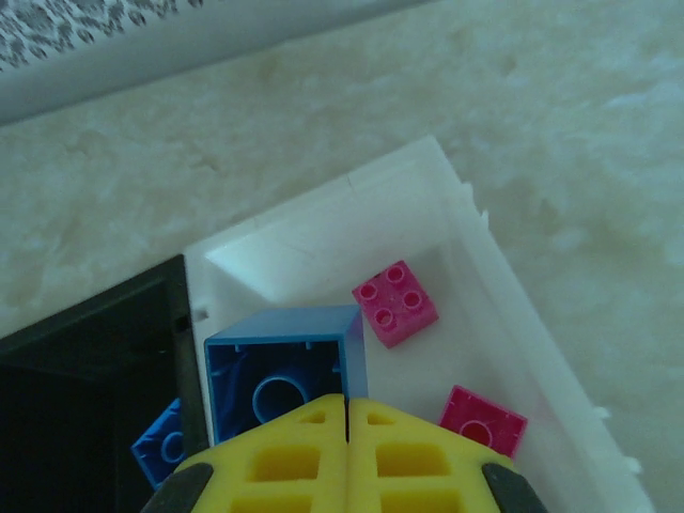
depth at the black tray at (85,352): 21.0 centimeters
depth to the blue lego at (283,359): 10.7 centimeters
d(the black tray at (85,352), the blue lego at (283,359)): 15.6 centimeters
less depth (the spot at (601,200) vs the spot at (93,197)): The spot at (601,200)
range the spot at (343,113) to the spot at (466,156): 9.7 centimeters
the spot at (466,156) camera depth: 25.5 centimeters
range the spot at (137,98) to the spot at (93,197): 10.7 centimeters
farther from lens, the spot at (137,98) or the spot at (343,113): The spot at (137,98)
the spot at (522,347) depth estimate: 19.9 centimeters
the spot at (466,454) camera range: 6.6 centimeters
